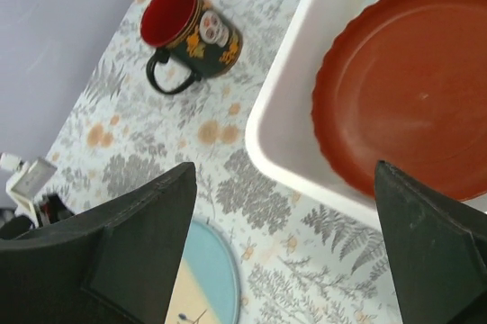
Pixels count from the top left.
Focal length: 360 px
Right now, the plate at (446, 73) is 0.171 metres from the gripper tips.
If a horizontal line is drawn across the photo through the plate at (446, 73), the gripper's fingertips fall below it.
